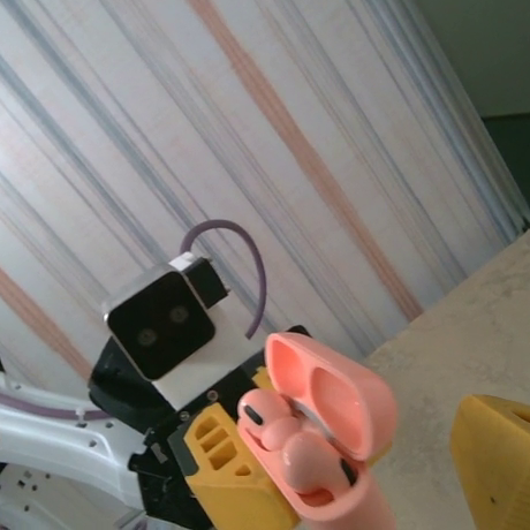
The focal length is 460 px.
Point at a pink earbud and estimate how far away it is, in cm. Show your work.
Position in the image: (263, 408)
Opposite edges: (250, 433), (284, 401)
Size in pixels = sqrt((284 - 250)^2 + (433 - 401)^2) = 47 px
Real size: about 1.5 cm
Distance = focal length * real size / size in pixels = 460 * 1.5 / 47 = 14.7 cm
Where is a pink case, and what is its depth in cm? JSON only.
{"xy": [348, 396], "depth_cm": 11.8}
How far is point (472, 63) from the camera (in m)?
2.997
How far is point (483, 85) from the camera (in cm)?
307.2
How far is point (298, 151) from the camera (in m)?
0.762
